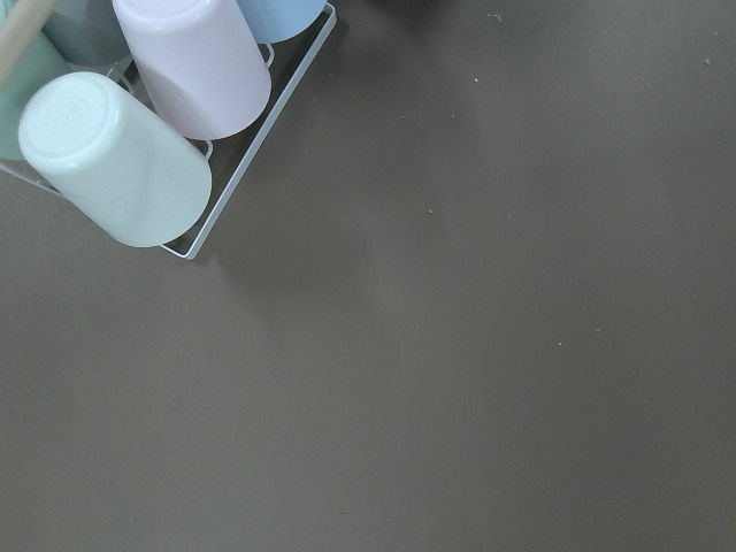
Q1. Which is nearer in depth, pixel 485,465 or pixel 41,98?
A1. pixel 41,98

Q2. depth of pixel 213,470
In cm, please.
A2. 39.6

Q3. How far off is pixel 213,470 from pixel 495,56? In cm, please.
A3. 38.4

Q4. Work out how far pixel 208,323 is from the camera's viewpoint. In cm, please.
A4. 40.7

Q5. What depth would a depth sensor at the camera report for pixel 495,56? In cm, please.
A5. 42.1

